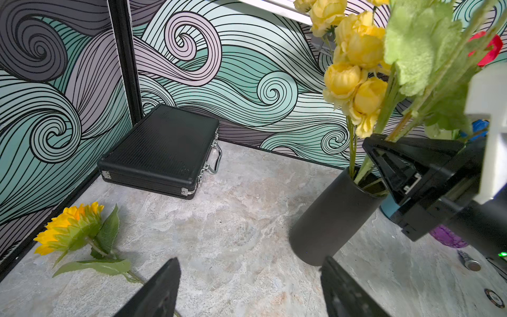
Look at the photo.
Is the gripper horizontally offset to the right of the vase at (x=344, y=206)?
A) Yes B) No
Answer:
B
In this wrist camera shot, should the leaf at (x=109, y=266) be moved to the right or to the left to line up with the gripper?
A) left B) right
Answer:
B
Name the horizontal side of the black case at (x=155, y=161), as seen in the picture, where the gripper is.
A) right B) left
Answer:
A
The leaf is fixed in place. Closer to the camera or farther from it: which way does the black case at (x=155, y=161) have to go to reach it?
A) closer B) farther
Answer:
A
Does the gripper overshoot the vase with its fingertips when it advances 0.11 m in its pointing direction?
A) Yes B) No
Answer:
B
